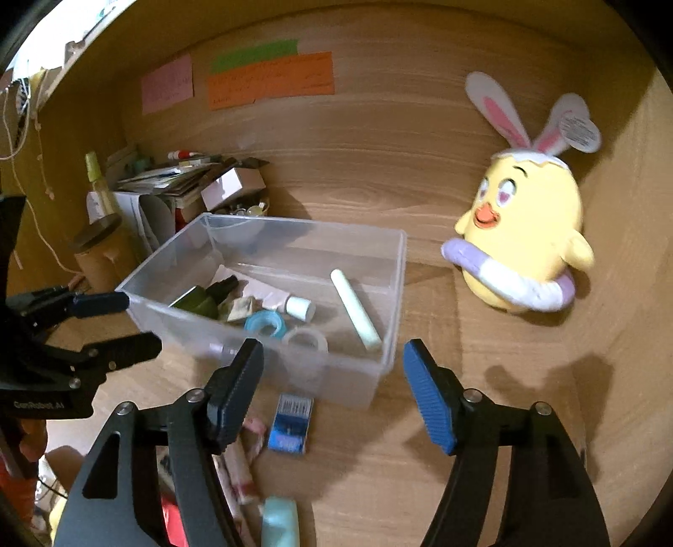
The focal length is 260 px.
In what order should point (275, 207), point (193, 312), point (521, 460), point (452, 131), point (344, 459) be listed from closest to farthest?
point (521, 460) → point (344, 459) → point (193, 312) → point (452, 131) → point (275, 207)

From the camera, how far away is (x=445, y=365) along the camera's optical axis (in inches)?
8.40

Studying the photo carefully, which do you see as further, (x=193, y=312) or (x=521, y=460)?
(x=193, y=312)

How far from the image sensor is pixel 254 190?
35.9 cm

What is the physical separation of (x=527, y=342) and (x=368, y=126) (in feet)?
1.067

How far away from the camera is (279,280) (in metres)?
0.314

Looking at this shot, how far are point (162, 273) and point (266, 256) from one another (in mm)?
133

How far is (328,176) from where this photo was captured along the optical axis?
357 millimetres

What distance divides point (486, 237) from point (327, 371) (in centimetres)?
19.3

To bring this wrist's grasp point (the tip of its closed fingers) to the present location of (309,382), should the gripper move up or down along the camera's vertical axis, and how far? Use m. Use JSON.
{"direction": "down", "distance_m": 0.037}

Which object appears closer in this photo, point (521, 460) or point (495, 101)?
point (521, 460)

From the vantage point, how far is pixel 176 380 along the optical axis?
0.207 meters

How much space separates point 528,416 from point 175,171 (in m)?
0.411

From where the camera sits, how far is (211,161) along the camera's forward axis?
361 mm

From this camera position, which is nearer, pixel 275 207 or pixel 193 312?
pixel 193 312

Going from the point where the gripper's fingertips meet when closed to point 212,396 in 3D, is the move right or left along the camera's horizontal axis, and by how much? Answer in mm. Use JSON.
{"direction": "left", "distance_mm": 40}

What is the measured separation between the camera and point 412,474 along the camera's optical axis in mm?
142

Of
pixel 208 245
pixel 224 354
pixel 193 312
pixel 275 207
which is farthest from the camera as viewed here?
pixel 275 207

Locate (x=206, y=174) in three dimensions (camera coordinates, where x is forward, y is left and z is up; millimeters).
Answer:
(308, 172, 145)

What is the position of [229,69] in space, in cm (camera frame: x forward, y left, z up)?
(27.3, 15.4, 31.7)

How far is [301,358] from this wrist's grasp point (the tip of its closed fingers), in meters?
0.033

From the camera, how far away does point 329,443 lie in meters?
0.167

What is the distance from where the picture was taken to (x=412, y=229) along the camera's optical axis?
37.2 cm

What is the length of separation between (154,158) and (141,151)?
0.046 meters

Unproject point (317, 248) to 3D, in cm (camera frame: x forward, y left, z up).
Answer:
(29.2, 1.6, 3.6)

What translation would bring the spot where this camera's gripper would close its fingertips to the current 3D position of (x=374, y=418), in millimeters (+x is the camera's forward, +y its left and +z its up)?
(53, -32, -72)

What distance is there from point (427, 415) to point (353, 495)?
115 mm
